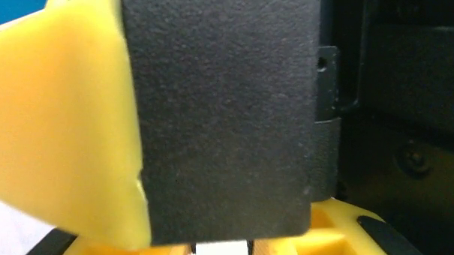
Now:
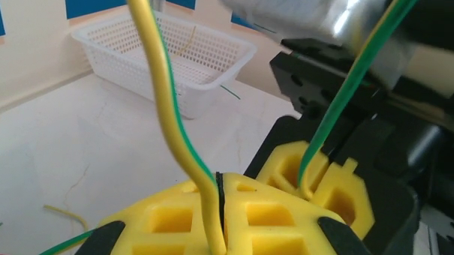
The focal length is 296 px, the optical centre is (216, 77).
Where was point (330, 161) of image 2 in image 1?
moved
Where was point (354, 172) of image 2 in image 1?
moved
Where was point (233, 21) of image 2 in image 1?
hidden
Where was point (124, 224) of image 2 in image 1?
on the gripper
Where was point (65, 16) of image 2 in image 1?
out of view
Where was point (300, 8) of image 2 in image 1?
moved
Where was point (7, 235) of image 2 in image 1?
out of view
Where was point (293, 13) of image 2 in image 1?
moved
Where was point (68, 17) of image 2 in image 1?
out of view
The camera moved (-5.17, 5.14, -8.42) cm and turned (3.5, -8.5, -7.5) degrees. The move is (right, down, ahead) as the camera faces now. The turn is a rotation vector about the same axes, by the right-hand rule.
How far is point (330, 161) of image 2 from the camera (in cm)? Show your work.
Same point in image 1: it moved, so can't triangulate
Depth: about 10.2 cm
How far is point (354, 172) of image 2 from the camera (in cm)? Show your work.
Same point in image 1: it moved, so can't triangulate
Depth: about 9.3 cm
